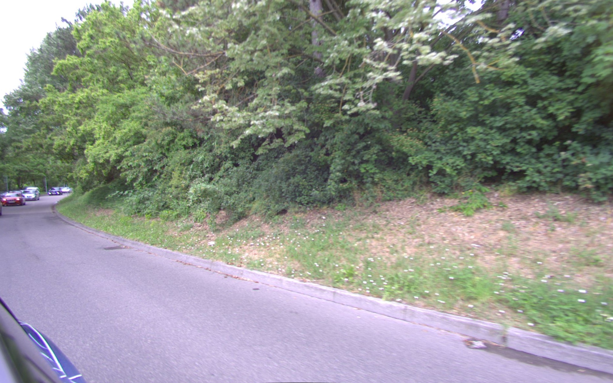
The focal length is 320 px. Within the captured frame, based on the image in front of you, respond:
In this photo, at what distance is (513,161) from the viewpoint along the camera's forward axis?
581 centimetres

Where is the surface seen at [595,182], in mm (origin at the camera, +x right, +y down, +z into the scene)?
(4357, -115, 4726)

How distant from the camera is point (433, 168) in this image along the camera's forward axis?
745 centimetres

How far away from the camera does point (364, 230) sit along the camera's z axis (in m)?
6.18

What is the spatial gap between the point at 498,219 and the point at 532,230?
0.55 m

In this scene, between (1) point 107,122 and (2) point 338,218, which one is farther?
(1) point 107,122

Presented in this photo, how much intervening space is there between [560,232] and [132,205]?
14.5m

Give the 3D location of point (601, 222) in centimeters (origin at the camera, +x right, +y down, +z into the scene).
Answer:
(419, 43, 445)

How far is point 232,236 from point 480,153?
564 centimetres

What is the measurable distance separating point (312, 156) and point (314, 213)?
4.72ft

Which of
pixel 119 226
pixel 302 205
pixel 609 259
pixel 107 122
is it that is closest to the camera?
pixel 609 259

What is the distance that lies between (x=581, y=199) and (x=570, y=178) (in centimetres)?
44

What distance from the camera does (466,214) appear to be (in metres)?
5.60

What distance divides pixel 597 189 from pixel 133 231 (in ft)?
37.4

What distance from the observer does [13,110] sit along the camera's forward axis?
28.5 metres

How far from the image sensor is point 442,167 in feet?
21.0

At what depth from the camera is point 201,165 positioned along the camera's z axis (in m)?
11.3

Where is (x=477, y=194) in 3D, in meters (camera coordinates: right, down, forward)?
(3.18, 0.06, 5.77)

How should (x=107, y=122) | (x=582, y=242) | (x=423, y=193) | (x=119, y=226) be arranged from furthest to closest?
(x=107, y=122) > (x=119, y=226) > (x=423, y=193) > (x=582, y=242)

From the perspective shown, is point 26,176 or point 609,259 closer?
point 609,259

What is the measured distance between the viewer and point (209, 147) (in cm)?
1137

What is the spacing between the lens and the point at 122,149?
13.7m

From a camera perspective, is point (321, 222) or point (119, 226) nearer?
point (321, 222)
